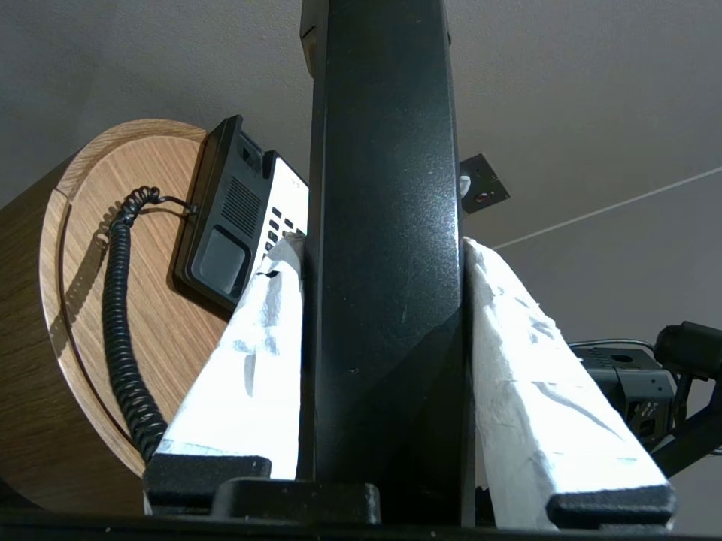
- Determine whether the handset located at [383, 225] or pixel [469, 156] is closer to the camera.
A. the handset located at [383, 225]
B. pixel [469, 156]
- A.
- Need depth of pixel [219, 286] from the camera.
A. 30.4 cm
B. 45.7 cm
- B.
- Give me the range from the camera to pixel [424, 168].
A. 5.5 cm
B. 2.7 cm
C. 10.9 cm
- C.
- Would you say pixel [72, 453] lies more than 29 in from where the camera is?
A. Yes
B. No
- B.
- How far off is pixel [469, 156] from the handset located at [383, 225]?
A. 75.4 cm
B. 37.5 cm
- A.
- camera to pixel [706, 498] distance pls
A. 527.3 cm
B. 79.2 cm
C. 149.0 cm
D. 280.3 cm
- B.
